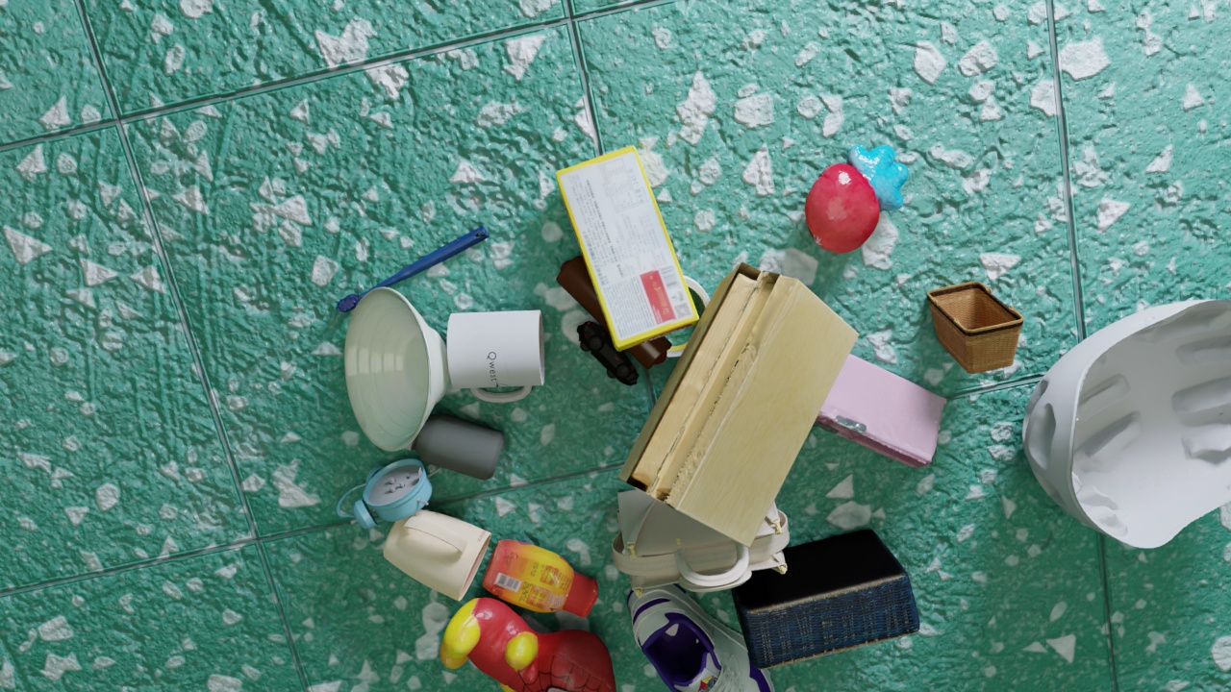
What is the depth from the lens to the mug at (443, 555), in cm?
101.1
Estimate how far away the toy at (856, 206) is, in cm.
95.3
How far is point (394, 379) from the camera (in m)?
0.94
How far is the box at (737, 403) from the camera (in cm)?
89.2
